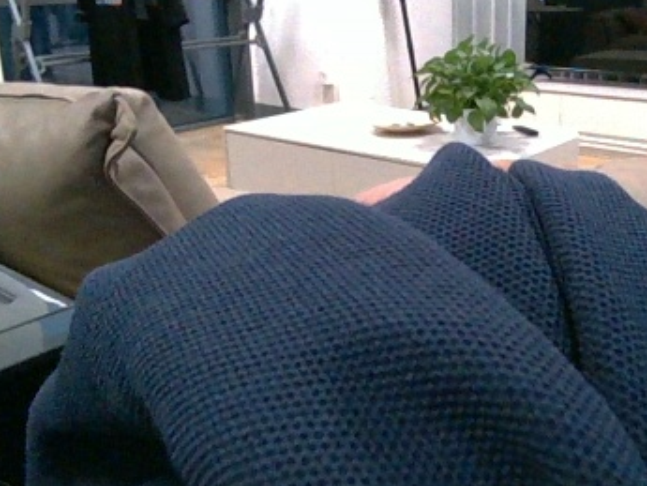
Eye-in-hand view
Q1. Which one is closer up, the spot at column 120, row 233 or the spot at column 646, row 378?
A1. spot at column 646, row 378

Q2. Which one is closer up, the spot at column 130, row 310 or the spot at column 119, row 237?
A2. spot at column 130, row 310

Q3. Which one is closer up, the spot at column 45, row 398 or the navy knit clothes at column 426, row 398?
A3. navy knit clothes at column 426, row 398

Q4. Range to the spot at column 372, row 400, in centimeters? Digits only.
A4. 6.2

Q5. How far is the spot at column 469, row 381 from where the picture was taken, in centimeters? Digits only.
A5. 6.1

